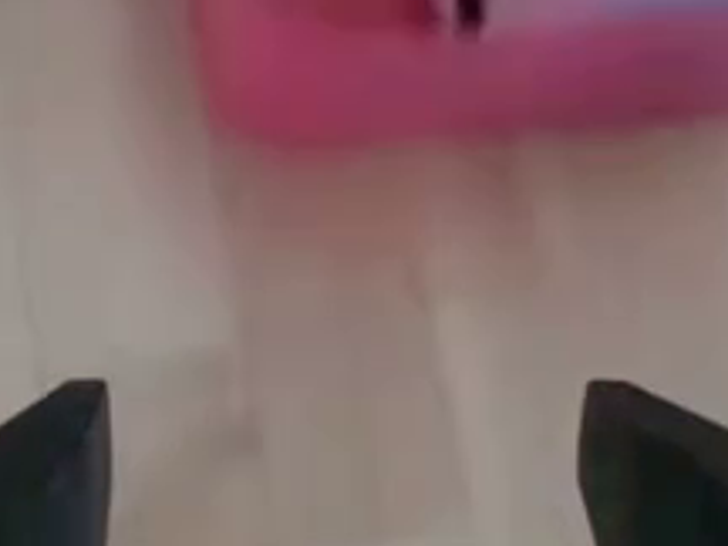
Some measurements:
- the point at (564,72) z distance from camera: 25 cm
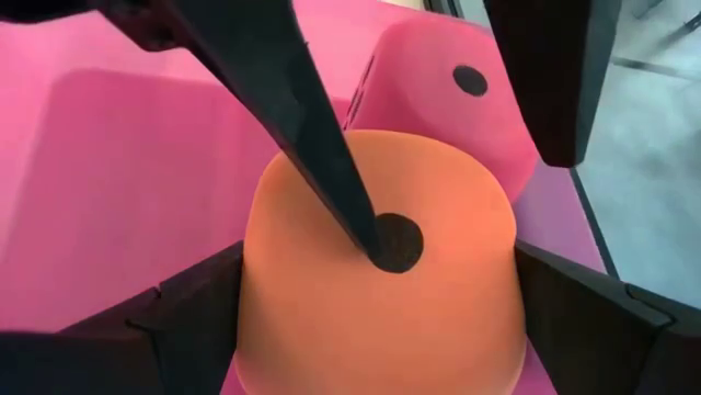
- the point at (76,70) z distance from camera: 19 cm
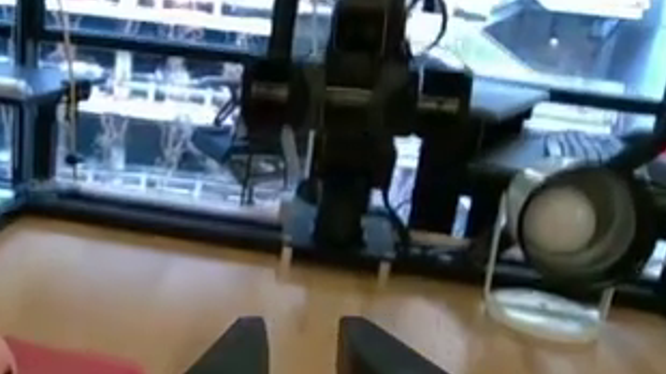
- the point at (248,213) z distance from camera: 93 cm
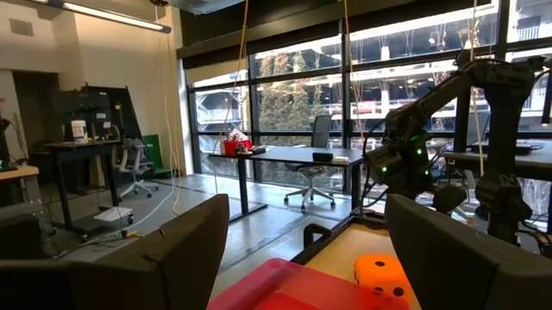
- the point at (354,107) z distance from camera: 371 cm
